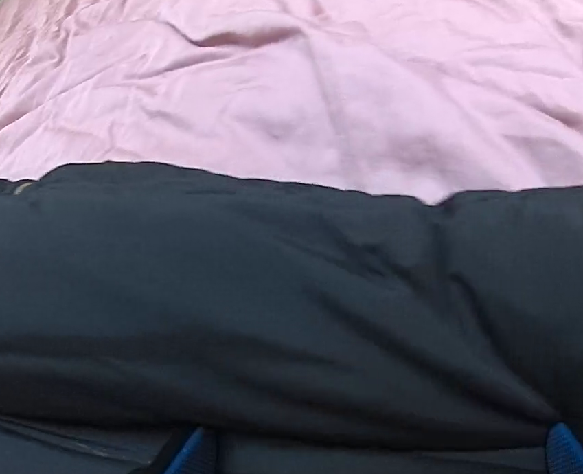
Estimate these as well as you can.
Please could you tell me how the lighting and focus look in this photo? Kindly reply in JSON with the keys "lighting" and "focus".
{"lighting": "bright enough to see the scene, with the pink fabric looking pale", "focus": "slightly soft"}

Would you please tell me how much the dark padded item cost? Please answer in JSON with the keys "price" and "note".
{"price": null, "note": "The price can't be told from this photo."}

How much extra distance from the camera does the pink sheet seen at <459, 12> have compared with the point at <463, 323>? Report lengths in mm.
Close to 117 millimeters.

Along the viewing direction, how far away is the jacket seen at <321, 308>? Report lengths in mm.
Around 103 millimeters.

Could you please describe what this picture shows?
A dark, padded fabric item, possibly a puffer jacket, lies on a wrinkled pink sheet, with two blue-and-black gripper tips visible at the bottom edge.

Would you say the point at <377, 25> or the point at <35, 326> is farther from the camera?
The point at <377, 25> is further away.

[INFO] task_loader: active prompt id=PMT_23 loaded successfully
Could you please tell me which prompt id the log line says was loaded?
PMT_23

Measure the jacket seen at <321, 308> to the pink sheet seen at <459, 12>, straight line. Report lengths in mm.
207 millimeters or so.

